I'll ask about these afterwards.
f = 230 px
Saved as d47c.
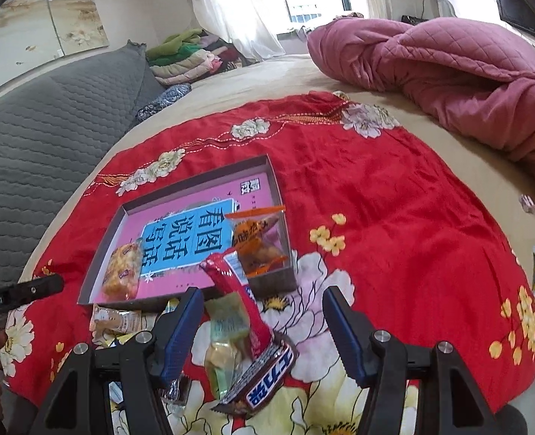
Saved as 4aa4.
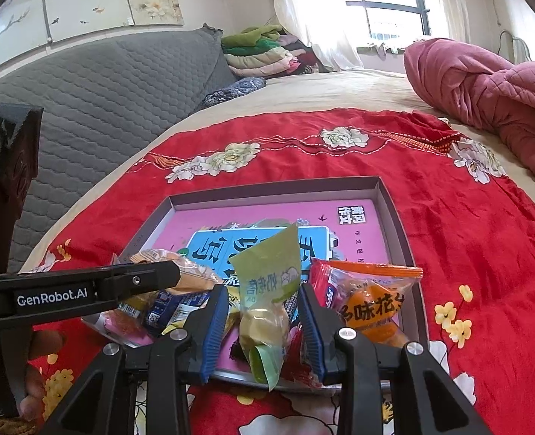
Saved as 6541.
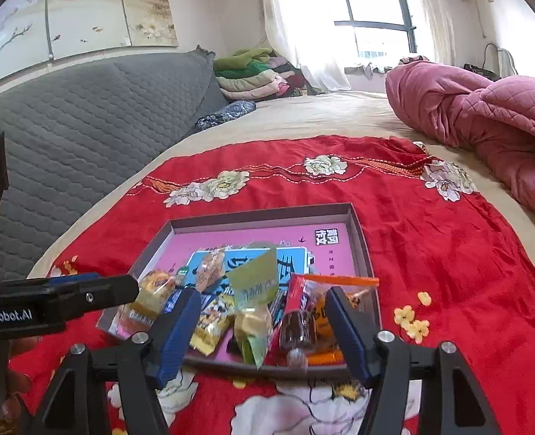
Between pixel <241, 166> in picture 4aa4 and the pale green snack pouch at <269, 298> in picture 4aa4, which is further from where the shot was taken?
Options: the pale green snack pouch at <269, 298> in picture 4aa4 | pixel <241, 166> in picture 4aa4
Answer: pixel <241, 166> in picture 4aa4
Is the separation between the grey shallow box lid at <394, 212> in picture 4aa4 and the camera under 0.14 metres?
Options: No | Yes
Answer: No
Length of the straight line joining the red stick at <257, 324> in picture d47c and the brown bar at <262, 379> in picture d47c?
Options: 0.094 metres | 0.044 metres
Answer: 0.044 metres
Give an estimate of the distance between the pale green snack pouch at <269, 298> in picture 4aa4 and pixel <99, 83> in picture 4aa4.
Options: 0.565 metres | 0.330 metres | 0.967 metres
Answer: 0.967 metres
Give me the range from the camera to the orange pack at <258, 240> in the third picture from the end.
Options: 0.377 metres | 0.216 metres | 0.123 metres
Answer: 0.216 metres
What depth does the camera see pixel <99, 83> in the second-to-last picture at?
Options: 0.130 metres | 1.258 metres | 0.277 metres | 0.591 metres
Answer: 0.591 metres
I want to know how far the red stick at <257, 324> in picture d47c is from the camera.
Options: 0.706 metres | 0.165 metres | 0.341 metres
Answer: 0.165 metres
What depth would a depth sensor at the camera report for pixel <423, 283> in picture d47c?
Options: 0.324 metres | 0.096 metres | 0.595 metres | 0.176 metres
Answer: 0.176 metres
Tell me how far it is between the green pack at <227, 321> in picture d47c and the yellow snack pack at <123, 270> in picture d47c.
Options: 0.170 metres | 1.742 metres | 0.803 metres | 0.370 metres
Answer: 0.170 metres
